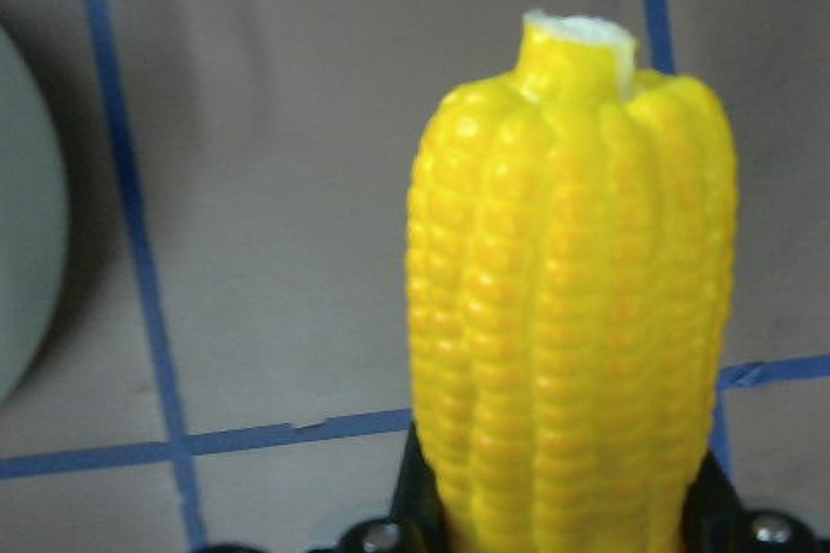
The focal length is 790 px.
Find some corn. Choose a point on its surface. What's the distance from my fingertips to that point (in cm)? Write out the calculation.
Where the fingertips would meet: pixel (553, 466), depth: about 16.0 cm
Corn: pixel (575, 190), depth: about 9.9 cm
Forward = object depth - fingertip depth = 9.9 - 16.0 = -6.1 cm
Right of the fingertips: about -0.1 cm
Down from the fingertips: about -5.7 cm
Total distance = sqrt(forward^2 + right^2 + down^2) = sqrt((-6.1)^2 + (-0.1)^2 + (-5.7)^2) = 8.3 cm
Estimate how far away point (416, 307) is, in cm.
11.2
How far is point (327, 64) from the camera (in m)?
0.328
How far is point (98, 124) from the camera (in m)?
0.333
